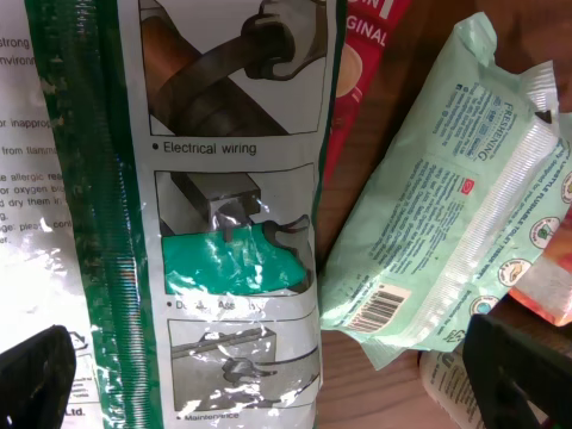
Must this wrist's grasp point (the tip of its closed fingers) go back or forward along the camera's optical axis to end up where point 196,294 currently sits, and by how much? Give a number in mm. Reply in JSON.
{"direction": "forward", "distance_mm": 19}

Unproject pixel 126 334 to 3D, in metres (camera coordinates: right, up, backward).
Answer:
(-0.050, -0.038, -0.118)

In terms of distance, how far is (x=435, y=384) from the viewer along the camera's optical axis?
0.200 meters

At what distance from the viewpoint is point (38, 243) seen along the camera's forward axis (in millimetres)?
103

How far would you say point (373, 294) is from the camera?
0.149m

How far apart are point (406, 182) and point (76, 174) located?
0.105 meters

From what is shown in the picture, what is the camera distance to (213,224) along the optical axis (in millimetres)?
105

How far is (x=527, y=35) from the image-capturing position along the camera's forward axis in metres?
0.157

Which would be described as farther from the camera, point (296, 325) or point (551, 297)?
point (551, 297)

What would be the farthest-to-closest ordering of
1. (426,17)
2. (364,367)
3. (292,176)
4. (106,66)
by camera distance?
(364,367) → (426,17) → (292,176) → (106,66)

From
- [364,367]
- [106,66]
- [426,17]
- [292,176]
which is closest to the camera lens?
[106,66]

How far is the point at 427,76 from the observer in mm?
147

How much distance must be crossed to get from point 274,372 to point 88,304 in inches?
2.48

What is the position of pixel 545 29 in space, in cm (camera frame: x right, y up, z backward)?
(10.3, 7.4, -15.9)

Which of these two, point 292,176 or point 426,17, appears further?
point 426,17

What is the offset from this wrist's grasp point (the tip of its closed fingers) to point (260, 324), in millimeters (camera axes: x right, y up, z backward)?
(-2, 0, -25)

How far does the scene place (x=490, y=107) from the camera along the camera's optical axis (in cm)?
13.0

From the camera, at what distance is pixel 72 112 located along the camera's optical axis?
3.62 inches

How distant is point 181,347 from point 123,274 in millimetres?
31

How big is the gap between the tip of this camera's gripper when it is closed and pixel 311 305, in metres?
0.035

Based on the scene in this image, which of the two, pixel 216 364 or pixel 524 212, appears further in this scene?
pixel 524 212

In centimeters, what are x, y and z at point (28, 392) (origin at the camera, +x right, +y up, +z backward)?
(-5.2, -3.6, -7.4)

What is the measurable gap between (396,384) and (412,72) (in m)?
0.162

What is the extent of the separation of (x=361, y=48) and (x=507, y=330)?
0.087m

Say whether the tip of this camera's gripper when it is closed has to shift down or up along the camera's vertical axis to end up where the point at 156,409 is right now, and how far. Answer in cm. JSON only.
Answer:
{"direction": "down", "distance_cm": 3.3}

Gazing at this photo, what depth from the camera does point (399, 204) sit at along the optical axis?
0.140 m

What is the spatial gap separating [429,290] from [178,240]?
0.101 metres
